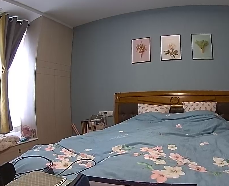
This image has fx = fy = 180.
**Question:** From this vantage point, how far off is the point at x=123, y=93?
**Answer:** 2.68 m

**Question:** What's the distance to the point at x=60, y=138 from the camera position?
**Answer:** 2.86 m

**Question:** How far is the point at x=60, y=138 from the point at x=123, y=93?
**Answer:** 1.32 m

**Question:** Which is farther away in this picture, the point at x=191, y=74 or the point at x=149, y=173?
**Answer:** The point at x=191, y=74

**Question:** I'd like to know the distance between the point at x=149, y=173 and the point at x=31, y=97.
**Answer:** 2.39 m

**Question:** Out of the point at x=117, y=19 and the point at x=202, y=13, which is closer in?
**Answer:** The point at x=202, y=13

